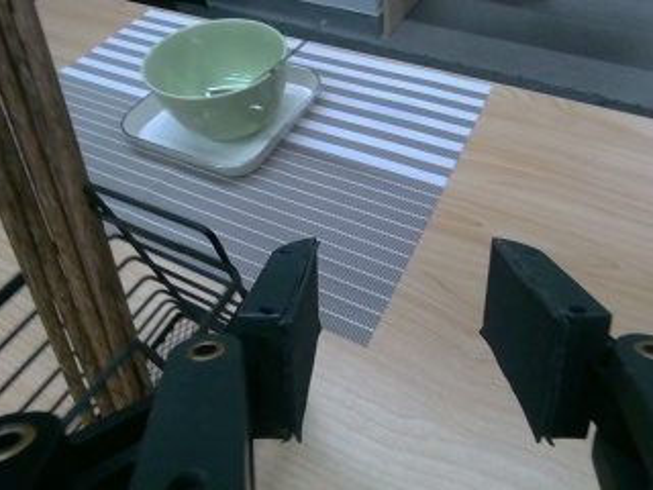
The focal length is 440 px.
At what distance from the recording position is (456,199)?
347mm

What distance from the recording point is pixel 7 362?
30.9cm

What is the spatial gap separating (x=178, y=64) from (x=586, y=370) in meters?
0.433

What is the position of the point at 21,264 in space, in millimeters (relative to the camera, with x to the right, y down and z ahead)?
(-120, 8, 185)

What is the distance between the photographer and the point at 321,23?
1682 mm

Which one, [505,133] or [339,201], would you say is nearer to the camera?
[339,201]

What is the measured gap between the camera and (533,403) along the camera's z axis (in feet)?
0.255

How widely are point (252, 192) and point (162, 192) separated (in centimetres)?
7.7

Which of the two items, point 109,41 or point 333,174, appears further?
point 109,41

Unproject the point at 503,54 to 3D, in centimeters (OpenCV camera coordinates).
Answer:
(59.7, -64.5, 144.3)

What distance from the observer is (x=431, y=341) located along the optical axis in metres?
0.280

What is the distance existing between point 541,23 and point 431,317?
1.666m

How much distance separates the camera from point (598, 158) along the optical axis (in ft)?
1.163

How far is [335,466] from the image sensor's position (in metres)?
0.245

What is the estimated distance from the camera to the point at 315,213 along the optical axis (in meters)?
0.354

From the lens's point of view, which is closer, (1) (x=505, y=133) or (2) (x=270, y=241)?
(2) (x=270, y=241)

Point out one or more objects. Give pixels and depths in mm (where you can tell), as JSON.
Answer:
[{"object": "plate", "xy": [233, 158], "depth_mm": 396}, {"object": "spoon", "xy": [292, 54]}, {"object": "bowl", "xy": [215, 78], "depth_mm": 439}, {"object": "rack", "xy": [154, 266]}, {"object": "chopsticks", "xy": [31, 192], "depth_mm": 181}]

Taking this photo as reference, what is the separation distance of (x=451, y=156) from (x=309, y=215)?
0.134 metres
